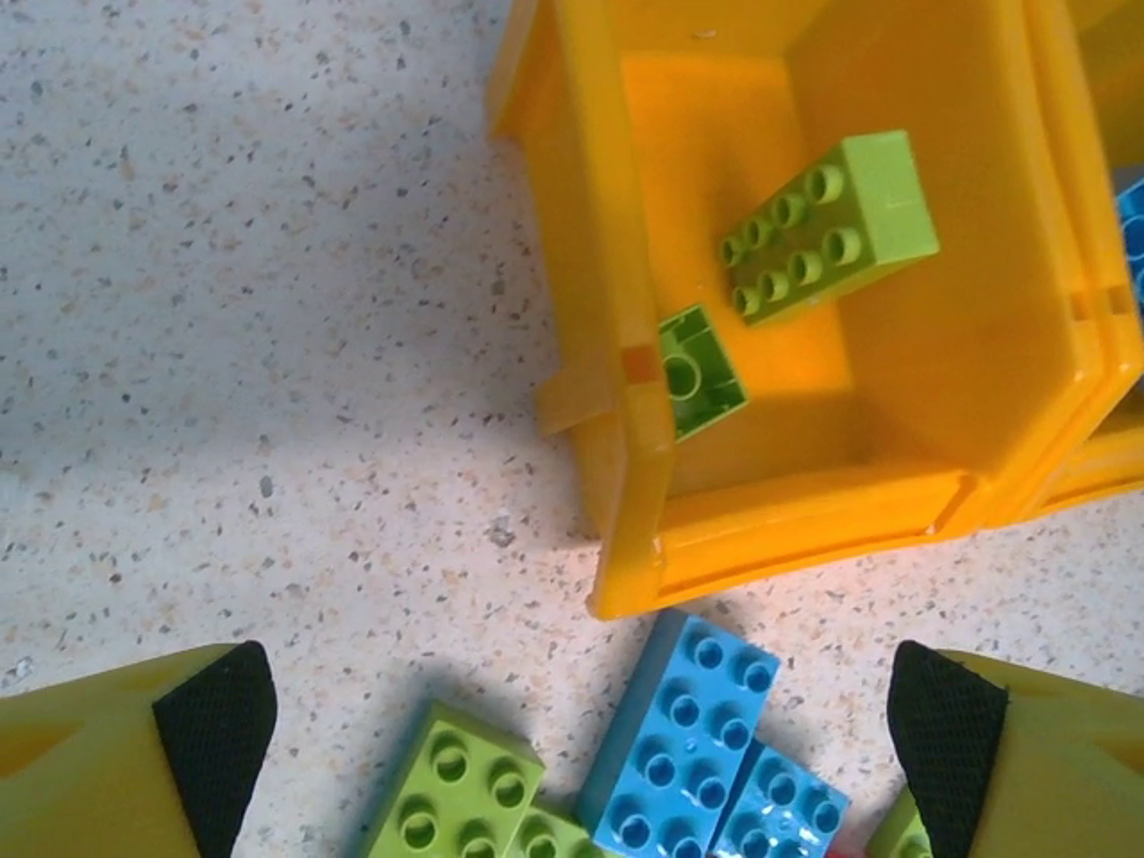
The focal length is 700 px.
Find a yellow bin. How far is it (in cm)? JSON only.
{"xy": [923, 401], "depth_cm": 20.3}
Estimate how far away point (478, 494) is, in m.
0.198
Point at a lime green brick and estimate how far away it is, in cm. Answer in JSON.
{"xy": [848, 222], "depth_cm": 16.9}
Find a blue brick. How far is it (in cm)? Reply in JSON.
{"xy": [681, 731], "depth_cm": 18.5}
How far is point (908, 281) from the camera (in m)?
0.202
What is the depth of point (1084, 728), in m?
0.068
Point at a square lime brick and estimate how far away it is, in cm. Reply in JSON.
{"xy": [705, 388], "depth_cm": 20.3}
